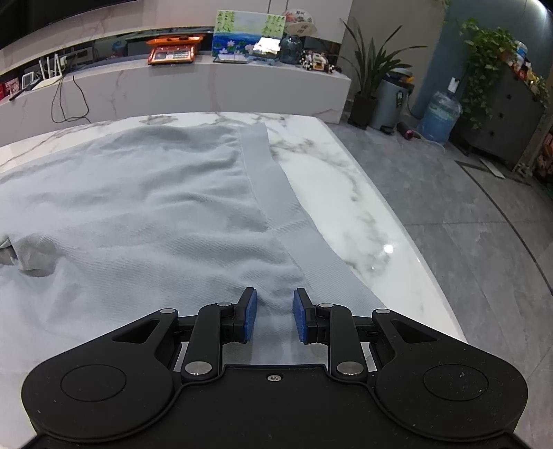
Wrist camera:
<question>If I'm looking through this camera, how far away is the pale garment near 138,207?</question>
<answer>roughly 18.0 cm</answer>
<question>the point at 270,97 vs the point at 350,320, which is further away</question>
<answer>the point at 270,97</answer>
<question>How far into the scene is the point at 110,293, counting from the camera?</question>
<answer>roughly 12.3 cm</answer>
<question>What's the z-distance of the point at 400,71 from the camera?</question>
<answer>roughly 121.6 cm</answer>
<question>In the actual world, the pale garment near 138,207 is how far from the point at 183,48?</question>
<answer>roughly 124.2 cm</answer>
